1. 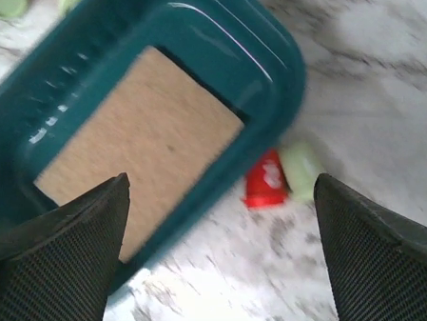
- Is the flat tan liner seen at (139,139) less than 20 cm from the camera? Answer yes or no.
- No
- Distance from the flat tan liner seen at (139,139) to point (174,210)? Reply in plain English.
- About 6.4 cm, straight-line.
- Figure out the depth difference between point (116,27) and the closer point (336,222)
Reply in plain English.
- Just about 18.1 cm.
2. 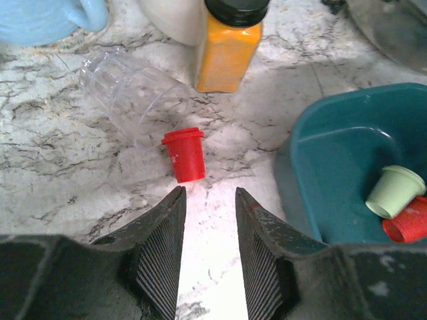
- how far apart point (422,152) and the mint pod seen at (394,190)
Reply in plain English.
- Just about 5.4 cm.
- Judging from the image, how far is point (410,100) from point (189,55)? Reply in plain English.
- That's roughly 20.3 cm.
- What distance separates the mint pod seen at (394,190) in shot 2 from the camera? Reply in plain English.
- About 22.9 cm.
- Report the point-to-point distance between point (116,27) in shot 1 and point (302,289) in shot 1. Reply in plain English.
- That's roughly 26.0 cm.
